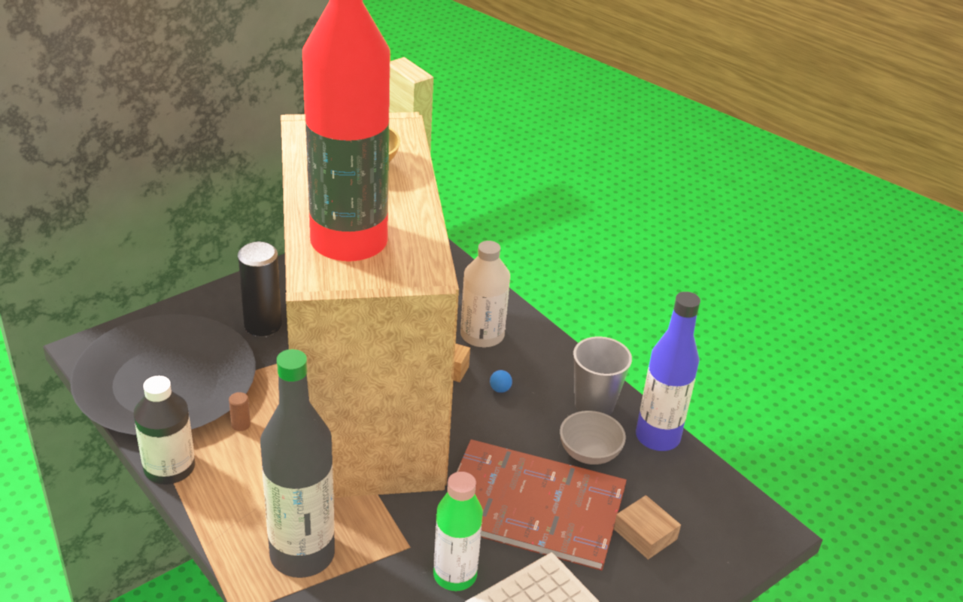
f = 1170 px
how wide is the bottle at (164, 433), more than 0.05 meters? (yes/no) yes
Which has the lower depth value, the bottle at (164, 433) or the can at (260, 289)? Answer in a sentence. That's the bottle.
